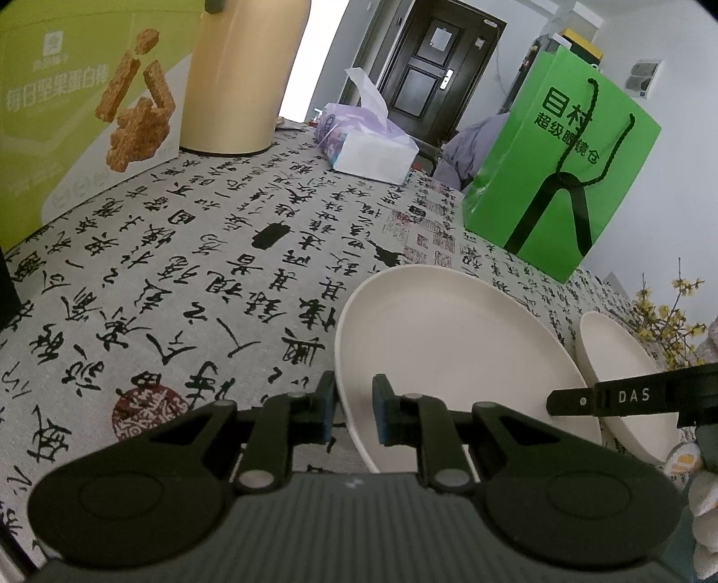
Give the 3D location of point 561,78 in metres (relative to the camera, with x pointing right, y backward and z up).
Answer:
(0.241, -0.273, 0.258)

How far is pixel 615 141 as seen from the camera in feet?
0.953

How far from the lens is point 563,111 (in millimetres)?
296

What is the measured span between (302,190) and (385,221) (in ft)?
0.304

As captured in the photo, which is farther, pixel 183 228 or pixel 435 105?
pixel 435 105

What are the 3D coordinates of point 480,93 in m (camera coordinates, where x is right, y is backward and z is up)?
(1.725, -3.757, 2.821)

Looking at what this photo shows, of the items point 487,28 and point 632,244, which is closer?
point 632,244

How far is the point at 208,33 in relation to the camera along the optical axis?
229 mm

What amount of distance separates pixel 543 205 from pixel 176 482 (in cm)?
45.0

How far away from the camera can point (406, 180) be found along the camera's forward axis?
467mm

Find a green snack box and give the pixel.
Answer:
(76, 103)

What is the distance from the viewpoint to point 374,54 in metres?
3.239

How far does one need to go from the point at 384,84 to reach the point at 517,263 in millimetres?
4695

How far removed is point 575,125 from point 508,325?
277 millimetres

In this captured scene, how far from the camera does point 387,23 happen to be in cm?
297.1

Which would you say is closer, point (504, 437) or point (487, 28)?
point (504, 437)

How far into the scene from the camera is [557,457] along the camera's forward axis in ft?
0.190

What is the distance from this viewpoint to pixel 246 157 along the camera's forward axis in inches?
13.80
